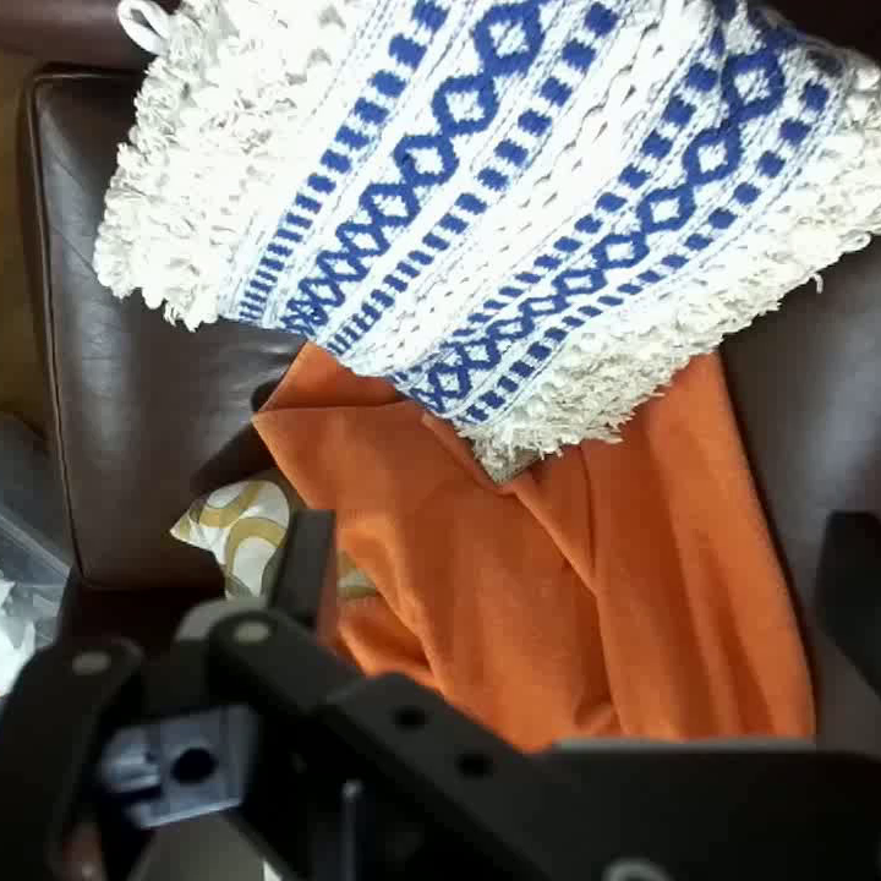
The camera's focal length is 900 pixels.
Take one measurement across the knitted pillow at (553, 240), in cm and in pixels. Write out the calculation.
Real size ≈ 55.3 cm
Edges: (98, 240), (868, 240)
Apparent size = 868 - 98 = 770 px
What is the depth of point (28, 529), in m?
1.198
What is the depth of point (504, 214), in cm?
55.9
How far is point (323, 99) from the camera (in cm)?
51.3
